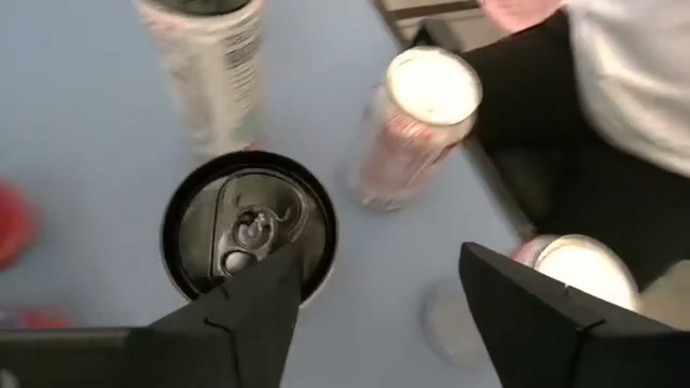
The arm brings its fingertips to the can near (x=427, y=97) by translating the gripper 0.035 m right, 0.040 m up and 0.112 m forward.
